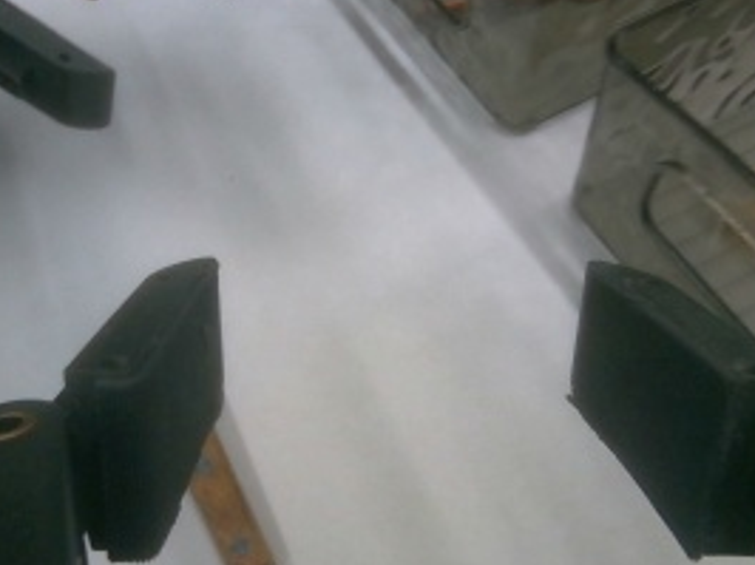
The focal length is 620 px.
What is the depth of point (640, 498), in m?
0.184
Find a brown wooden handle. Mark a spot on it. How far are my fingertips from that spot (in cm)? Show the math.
Where the fingertips would meet: at (391, 295), depth ≈ 11.2 cm
Brown wooden handle: at (245, 552), depth ≈ 18.1 cm
Ahead = object depth - fingertip depth = 18.1 - 11.2 = 6.9 cm
Right of the fingertips ≈ -3.7 cm
Down from the fingertips ≈ 8.0 cm
Total distance = √(ahead² + right² + down²) = √(6.9² + (-3.7)² + 8.0²) = 11.2 cm
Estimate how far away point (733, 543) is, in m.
0.072
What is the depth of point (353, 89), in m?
0.284
